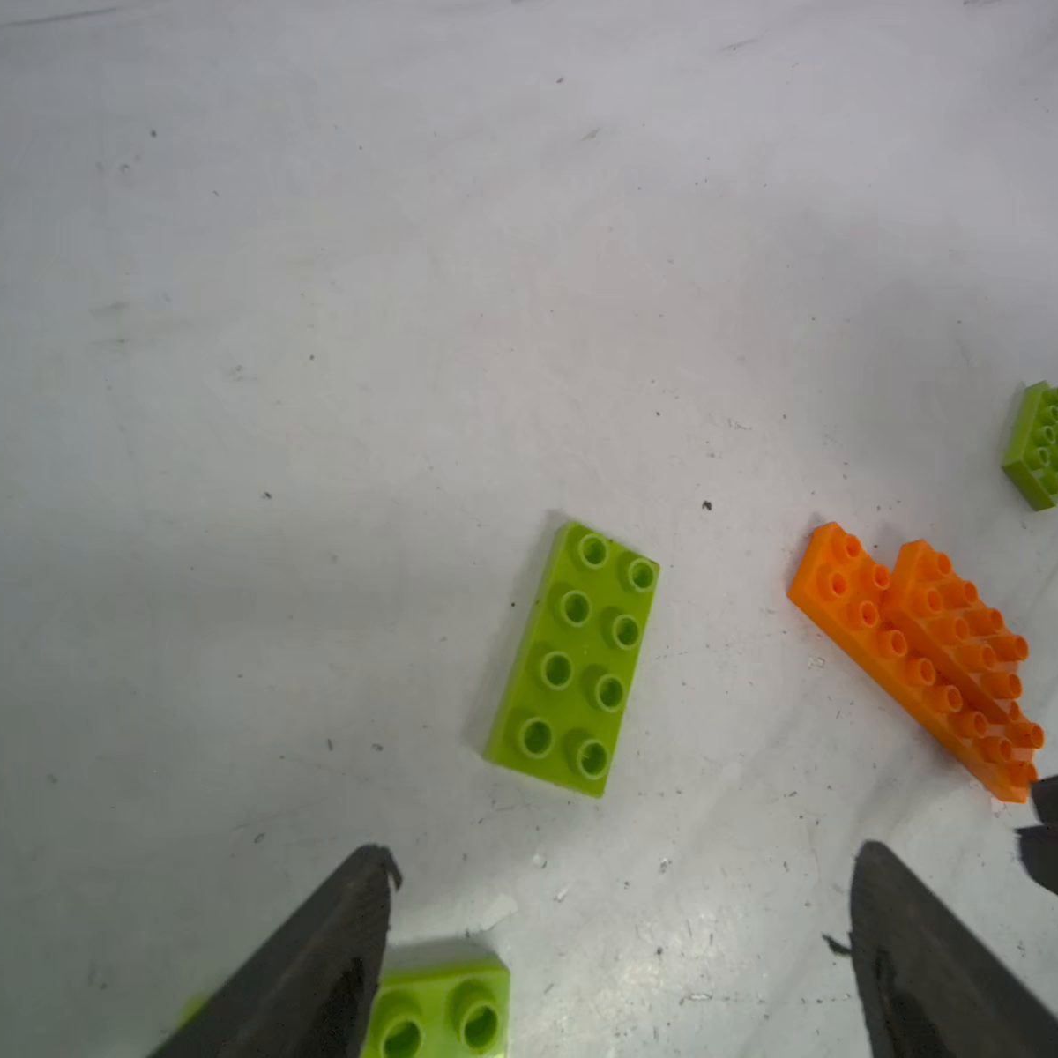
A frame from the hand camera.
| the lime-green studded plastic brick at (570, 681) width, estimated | 32 millimeters |
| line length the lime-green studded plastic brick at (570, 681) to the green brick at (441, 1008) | 69 millimeters |
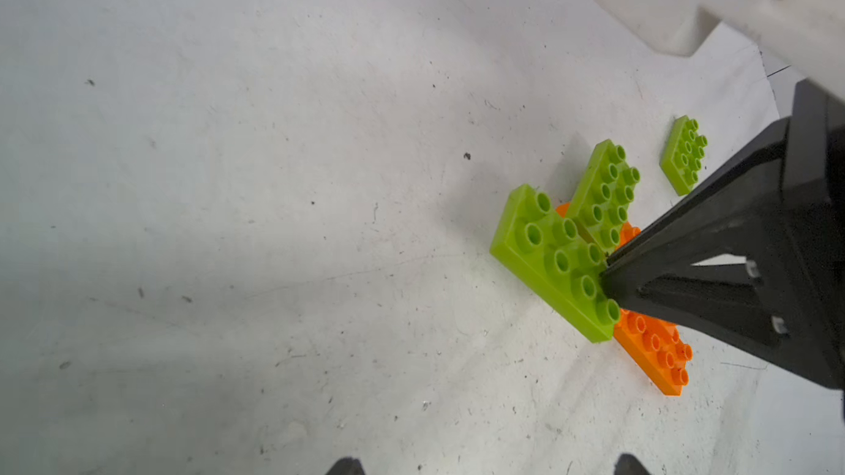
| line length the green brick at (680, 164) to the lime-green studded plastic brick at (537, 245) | 211 millimeters |
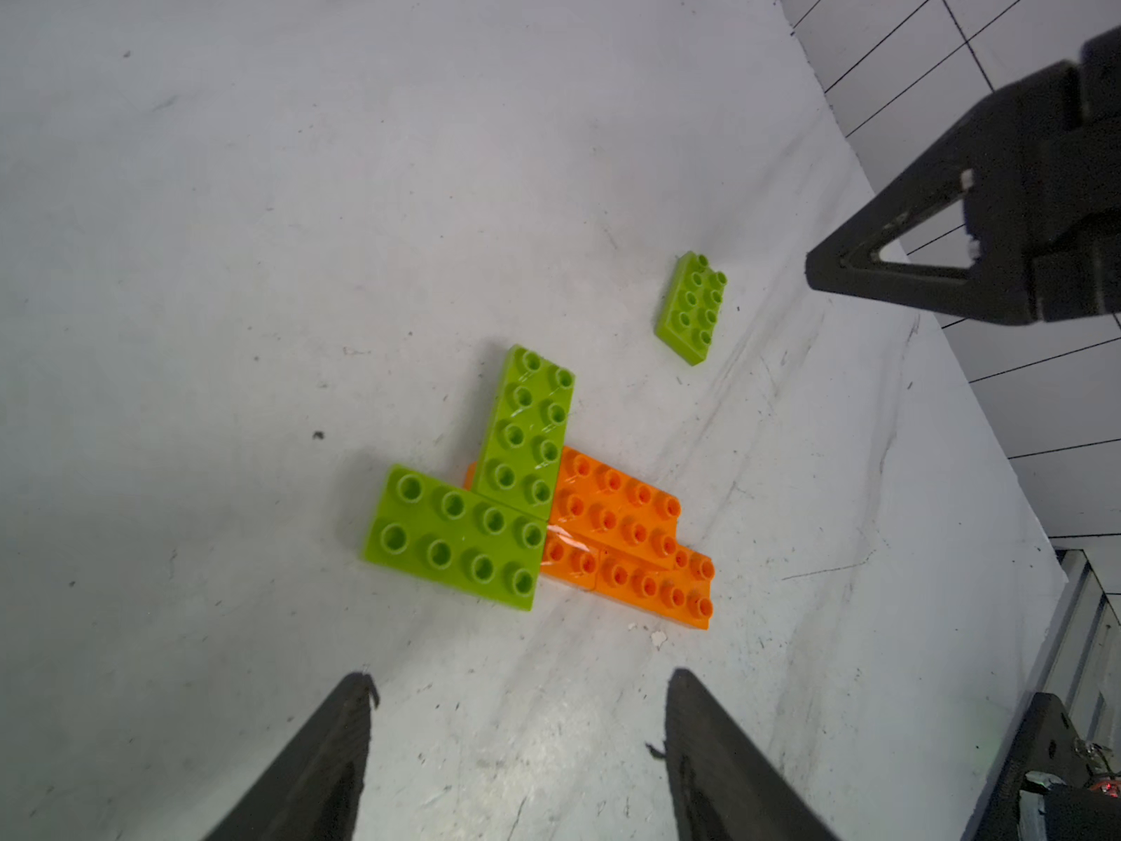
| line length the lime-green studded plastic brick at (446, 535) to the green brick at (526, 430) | 51 millimeters |
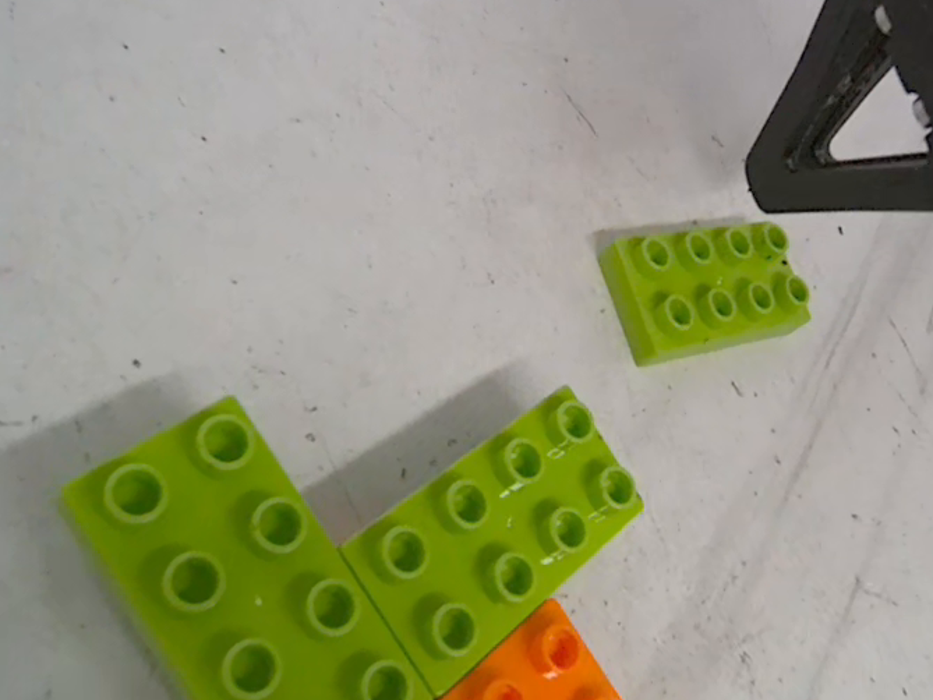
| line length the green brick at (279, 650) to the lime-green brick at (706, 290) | 146 millimeters |
